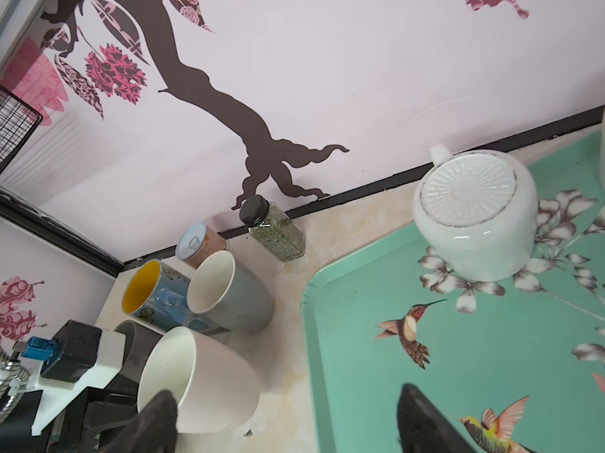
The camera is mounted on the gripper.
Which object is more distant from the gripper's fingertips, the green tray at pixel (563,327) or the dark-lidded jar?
The dark-lidded jar.
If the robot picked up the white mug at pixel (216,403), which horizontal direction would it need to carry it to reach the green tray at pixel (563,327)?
Right.
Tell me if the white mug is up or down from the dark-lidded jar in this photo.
Down.
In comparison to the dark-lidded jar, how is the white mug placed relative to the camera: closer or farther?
Closer.
